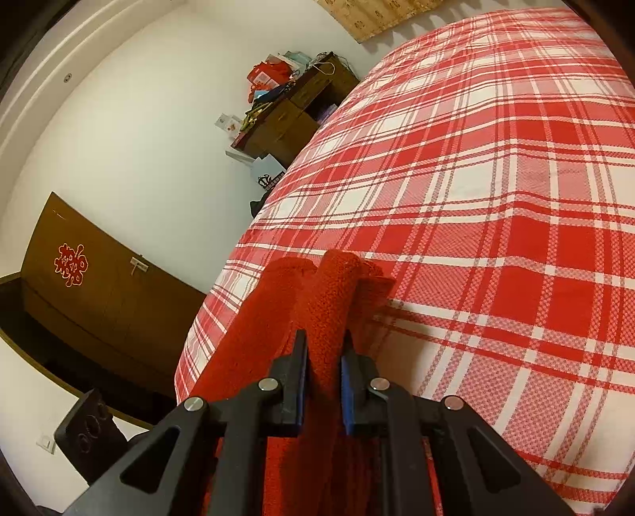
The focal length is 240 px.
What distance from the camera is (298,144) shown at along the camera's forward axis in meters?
1.601

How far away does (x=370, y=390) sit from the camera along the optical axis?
0.077 m

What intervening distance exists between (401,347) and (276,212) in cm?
40.9

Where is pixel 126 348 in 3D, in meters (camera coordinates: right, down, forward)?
(-1.420, 0.546, 1.296)

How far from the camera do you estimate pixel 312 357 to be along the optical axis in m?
0.099

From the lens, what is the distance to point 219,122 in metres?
1.575

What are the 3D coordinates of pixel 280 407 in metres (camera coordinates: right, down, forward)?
(-0.014, 0.047, 0.077)

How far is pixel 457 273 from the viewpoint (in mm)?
143

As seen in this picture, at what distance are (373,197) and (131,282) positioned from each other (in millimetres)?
1953

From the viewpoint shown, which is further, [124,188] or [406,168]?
[124,188]

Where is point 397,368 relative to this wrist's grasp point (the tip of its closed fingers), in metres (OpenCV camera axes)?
(0.048, 0.025, 0.015)

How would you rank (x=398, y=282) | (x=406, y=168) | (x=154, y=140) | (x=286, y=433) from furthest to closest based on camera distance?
(x=154, y=140) → (x=406, y=168) → (x=398, y=282) → (x=286, y=433)

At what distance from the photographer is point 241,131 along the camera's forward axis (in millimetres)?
1655

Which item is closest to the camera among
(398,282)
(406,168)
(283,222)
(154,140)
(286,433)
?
(286,433)

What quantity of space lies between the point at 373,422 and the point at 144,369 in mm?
1949

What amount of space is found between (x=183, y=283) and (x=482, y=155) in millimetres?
2166

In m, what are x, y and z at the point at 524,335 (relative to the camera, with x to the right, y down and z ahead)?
(0.105, 0.032, 0.090)

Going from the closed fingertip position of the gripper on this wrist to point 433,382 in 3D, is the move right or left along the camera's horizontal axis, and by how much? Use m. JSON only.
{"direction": "right", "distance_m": 0.064}

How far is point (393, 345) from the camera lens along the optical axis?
15.6cm

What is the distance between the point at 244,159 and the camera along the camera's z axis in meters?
1.789

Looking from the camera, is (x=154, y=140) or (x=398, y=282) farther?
(x=154, y=140)

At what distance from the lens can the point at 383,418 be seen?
6.6 centimetres

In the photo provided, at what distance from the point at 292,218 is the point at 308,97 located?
1.529 meters

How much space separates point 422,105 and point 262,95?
178.3 centimetres

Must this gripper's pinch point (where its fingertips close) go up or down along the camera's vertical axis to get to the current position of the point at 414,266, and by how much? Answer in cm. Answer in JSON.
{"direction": "up", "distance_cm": 4.2}

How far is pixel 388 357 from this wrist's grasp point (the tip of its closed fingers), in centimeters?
5.4

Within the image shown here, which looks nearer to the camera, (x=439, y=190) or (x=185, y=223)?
(x=439, y=190)
